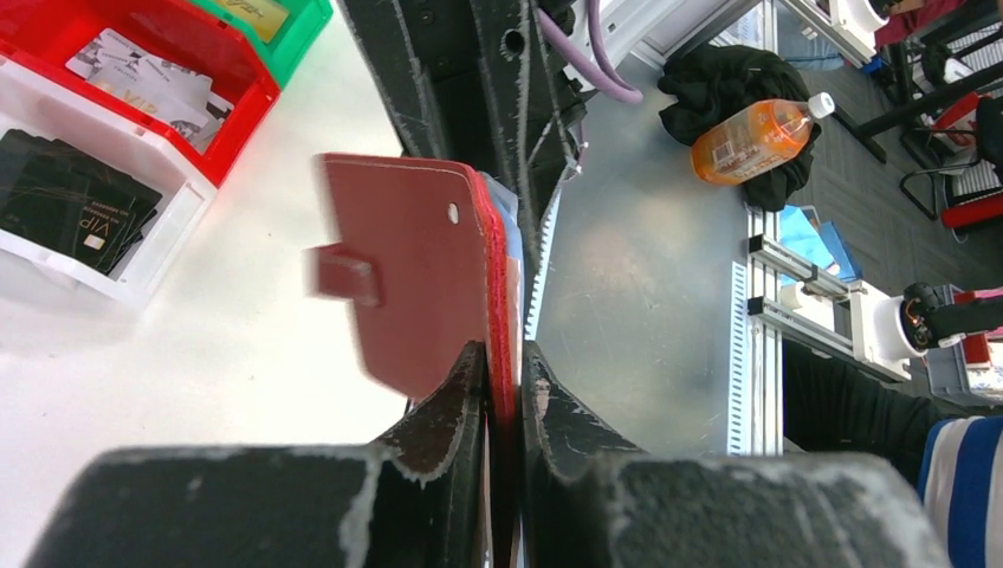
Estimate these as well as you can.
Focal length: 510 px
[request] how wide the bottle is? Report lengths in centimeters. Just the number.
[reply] 9.8
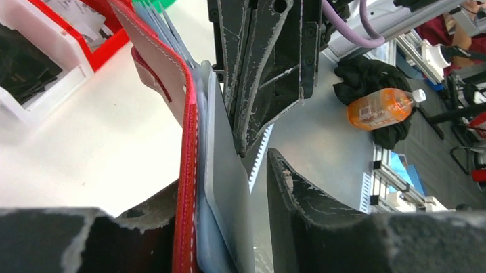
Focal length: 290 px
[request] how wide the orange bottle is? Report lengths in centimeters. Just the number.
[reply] 9.8
